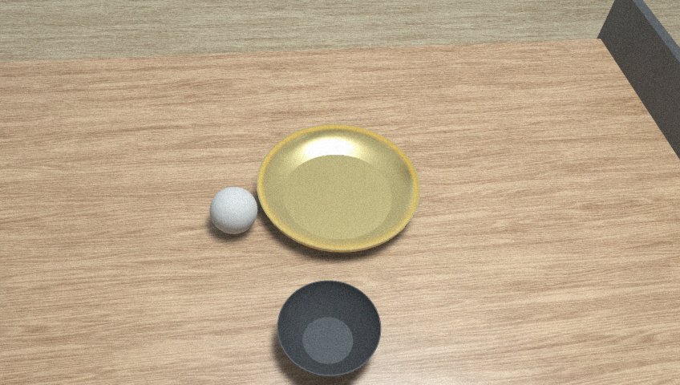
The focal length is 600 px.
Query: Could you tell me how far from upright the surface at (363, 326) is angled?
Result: 44 degrees
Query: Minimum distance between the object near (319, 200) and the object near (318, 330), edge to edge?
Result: 5.5cm
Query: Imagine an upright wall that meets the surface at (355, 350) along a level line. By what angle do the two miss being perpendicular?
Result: 40 degrees
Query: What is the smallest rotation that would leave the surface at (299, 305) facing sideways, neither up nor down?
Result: 38 degrees
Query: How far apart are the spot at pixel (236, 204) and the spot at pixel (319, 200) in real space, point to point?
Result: 14.2cm
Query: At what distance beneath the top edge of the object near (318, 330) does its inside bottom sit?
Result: 4.0cm
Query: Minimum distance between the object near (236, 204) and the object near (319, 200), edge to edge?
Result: 0.6cm
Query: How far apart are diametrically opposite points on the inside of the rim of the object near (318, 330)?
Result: 12.5cm
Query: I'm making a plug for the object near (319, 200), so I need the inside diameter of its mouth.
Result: 23.9cm
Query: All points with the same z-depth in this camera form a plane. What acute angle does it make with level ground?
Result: 39 degrees
